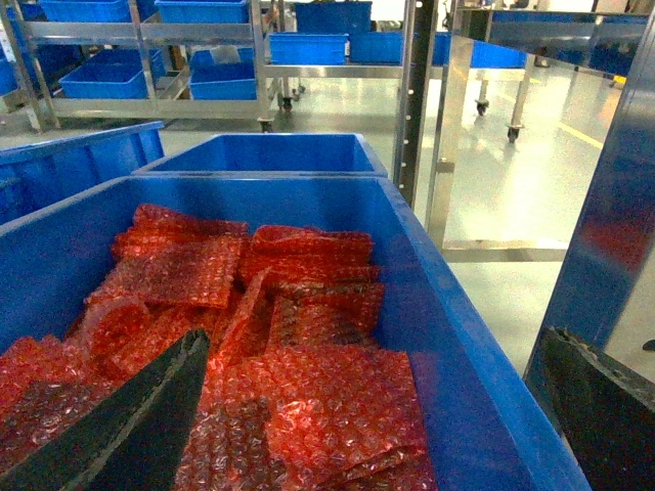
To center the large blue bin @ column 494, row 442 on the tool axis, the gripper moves 5.0 centimetres right and 6.6 centimetres down.
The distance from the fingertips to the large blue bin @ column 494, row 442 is 8.5 centimetres.
